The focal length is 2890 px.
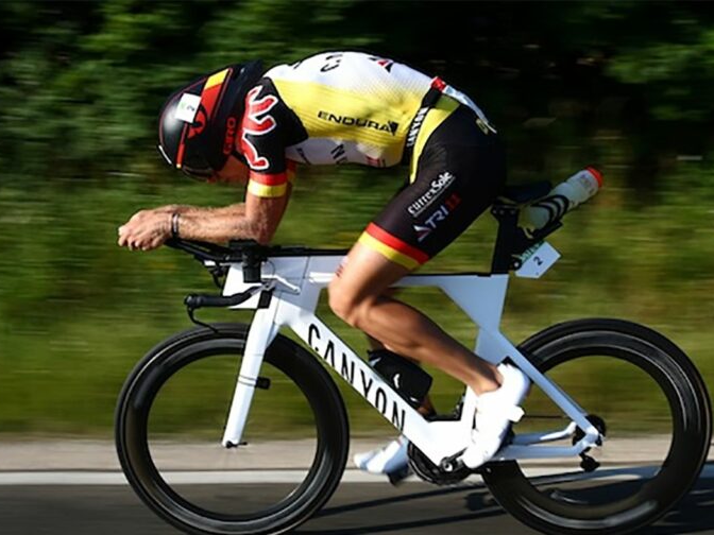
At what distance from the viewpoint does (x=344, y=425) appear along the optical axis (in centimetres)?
976

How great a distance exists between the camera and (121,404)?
9.76m

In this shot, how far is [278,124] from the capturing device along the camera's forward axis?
353 inches

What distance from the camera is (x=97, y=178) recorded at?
17.5 meters

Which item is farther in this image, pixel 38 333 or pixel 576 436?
pixel 38 333

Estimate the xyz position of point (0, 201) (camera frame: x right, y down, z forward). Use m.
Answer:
(-2.09, -0.39, 17.00)

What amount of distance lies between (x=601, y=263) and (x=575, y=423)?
5.83m

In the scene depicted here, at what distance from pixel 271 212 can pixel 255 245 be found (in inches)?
13.2

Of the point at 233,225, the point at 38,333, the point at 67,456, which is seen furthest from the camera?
the point at 38,333

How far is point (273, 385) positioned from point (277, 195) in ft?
3.94

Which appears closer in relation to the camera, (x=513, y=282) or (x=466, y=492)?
(x=466, y=492)

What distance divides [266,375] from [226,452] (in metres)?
0.90

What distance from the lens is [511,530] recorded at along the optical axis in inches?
394

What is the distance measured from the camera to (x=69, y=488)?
10719 mm

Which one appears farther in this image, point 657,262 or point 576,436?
point 657,262

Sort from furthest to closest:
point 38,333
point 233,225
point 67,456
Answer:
point 38,333, point 67,456, point 233,225

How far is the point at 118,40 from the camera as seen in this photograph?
17.1 metres

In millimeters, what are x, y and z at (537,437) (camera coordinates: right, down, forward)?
(607, 575, 9746)

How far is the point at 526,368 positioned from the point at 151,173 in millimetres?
7966

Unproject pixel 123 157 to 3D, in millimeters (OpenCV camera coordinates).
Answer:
(-1413, -666, 17526)

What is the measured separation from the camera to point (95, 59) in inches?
692

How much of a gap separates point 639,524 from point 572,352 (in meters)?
0.67

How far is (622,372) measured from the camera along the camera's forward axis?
33.7ft
